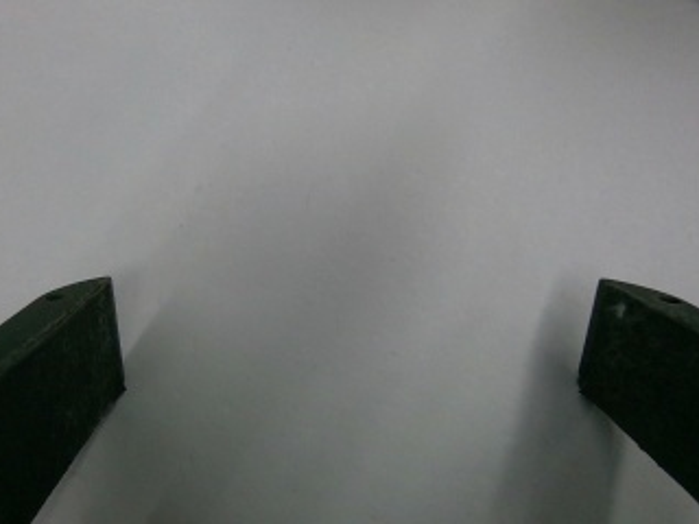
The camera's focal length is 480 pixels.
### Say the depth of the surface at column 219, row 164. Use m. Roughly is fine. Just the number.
0.11

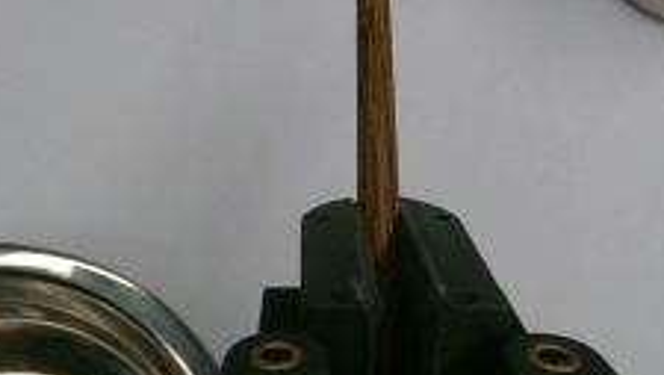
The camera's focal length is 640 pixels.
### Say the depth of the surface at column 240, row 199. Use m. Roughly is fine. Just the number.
0.23

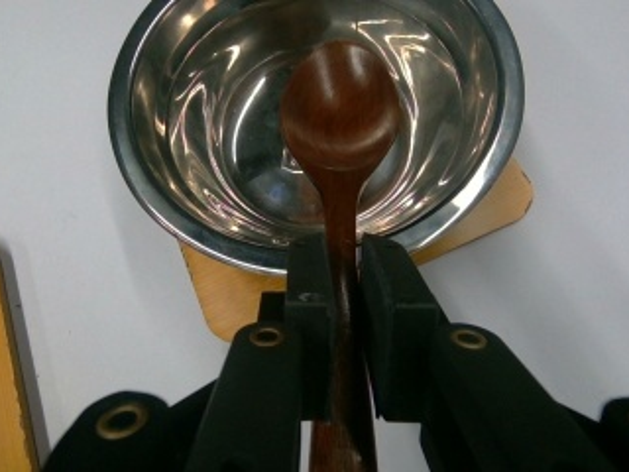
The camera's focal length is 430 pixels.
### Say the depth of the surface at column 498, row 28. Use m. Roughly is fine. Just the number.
0.14

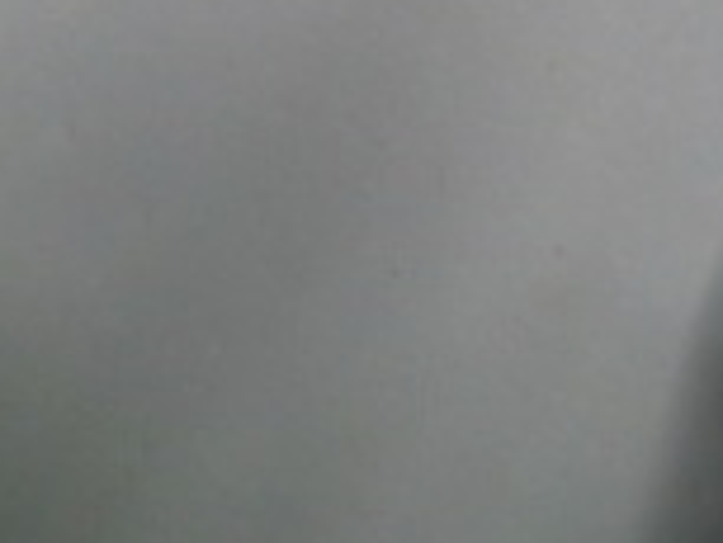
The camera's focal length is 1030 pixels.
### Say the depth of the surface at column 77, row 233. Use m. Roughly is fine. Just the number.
0.10

